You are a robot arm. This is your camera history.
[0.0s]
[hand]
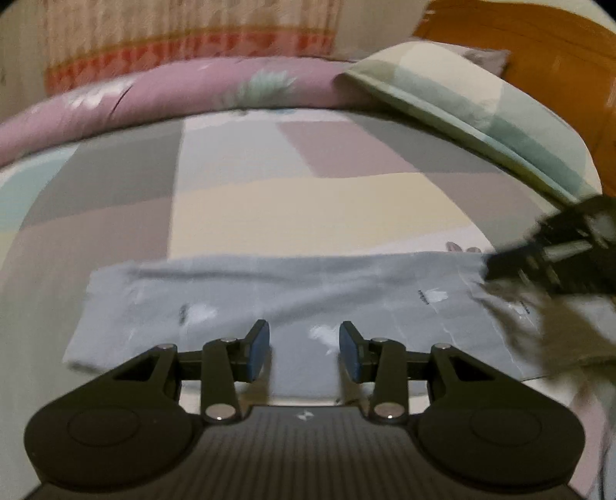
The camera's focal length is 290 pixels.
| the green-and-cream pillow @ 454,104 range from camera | 49 cm |
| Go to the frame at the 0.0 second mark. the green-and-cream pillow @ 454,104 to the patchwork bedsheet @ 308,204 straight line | 46 cm |
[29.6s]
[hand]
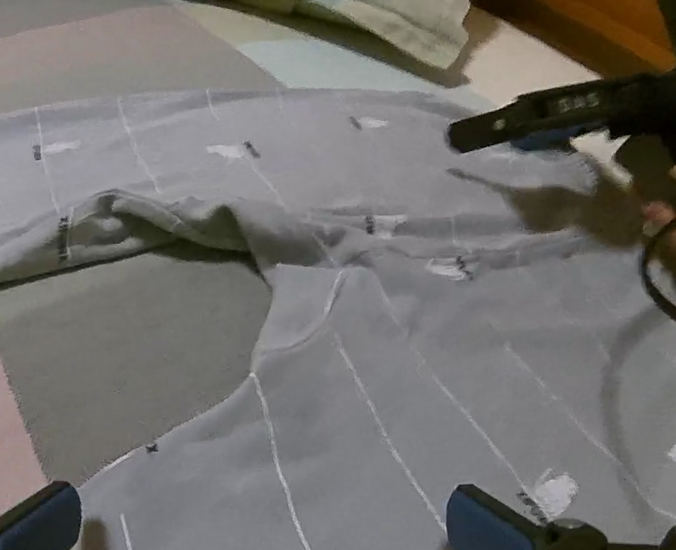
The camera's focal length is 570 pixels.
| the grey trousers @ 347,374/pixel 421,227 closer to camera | the grey trousers @ 347,374 |
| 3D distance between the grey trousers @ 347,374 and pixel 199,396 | 5 cm |
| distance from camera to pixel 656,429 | 23 cm |
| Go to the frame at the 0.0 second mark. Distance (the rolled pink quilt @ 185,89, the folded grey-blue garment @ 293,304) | 54 cm |
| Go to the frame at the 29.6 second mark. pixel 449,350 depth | 23 cm |
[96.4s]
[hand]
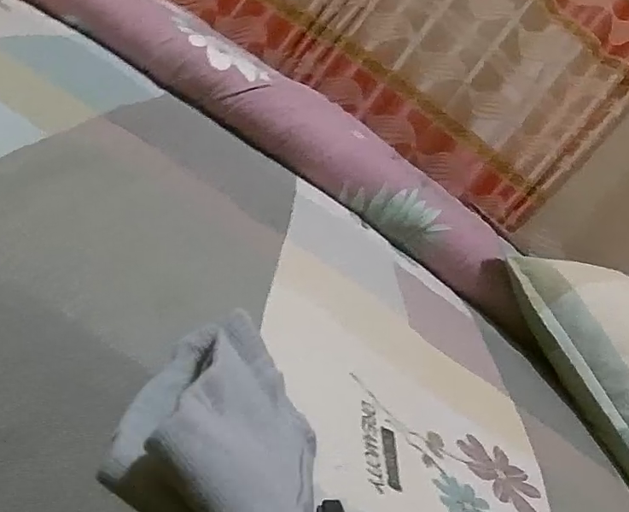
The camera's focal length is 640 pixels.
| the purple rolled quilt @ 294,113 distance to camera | 100 cm |
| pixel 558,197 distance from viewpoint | 277 cm |
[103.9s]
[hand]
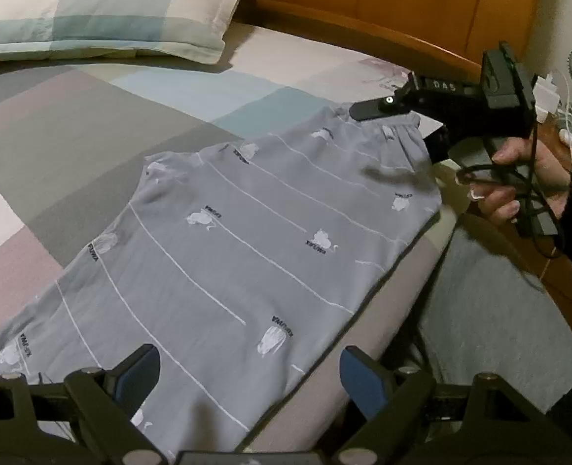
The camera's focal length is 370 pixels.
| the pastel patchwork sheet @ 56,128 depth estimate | 40 cm |
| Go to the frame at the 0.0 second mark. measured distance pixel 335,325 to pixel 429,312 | 8 cm |
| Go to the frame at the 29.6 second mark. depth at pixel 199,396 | 19 cm |
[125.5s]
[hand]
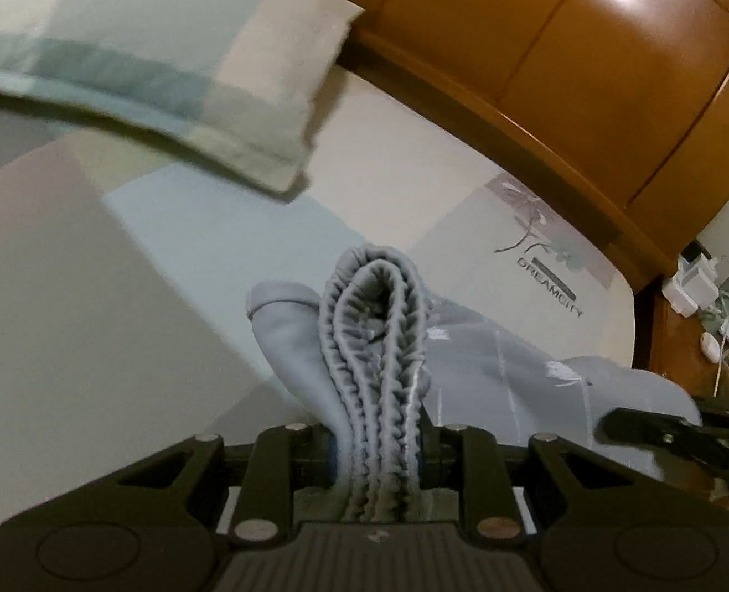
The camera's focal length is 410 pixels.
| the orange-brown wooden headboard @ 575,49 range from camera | 46 cm |
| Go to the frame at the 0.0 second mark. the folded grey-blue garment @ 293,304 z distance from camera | 21 cm |
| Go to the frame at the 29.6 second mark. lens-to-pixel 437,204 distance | 31 cm |
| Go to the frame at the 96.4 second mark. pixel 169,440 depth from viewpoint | 8 cm |
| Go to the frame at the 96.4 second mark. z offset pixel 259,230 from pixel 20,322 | 35 cm |
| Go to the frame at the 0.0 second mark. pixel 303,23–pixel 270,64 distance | 173 cm |
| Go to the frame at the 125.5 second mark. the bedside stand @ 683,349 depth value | 46 cm |
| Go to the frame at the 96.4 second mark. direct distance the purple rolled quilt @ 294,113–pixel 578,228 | 217 cm |
